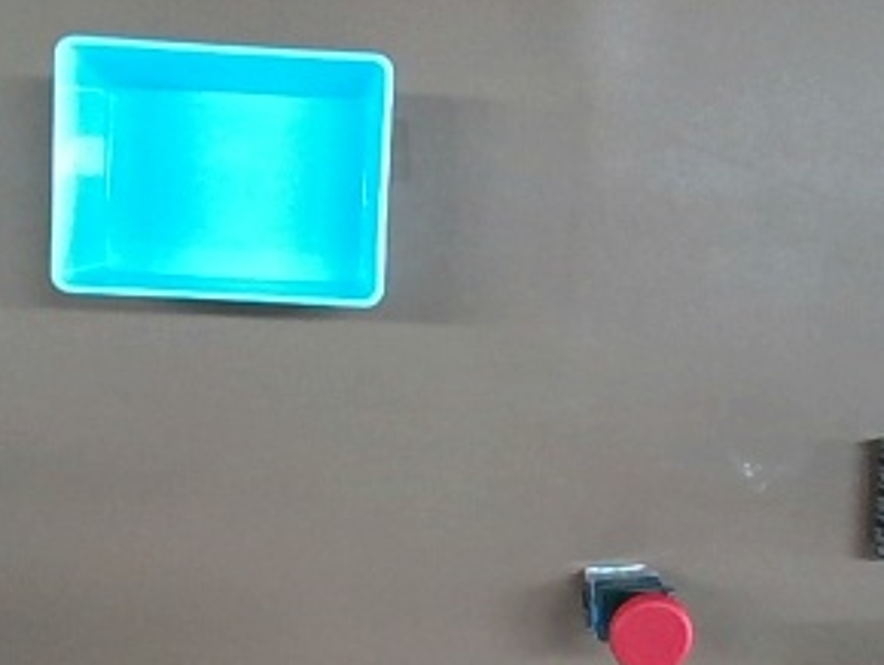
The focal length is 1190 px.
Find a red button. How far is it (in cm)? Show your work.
Position in the image: (650, 632)
Opposite edges: (608, 634), (693, 634)
Size in the image = 693 - 608 = 85 px
True size ≈ 3.9 cm
Depth = focal length × true size / size in the image = 1190 × 3.9 / 85 = 54.6 cm
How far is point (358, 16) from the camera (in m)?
0.57
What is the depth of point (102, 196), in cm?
56.8
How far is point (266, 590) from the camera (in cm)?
60.3
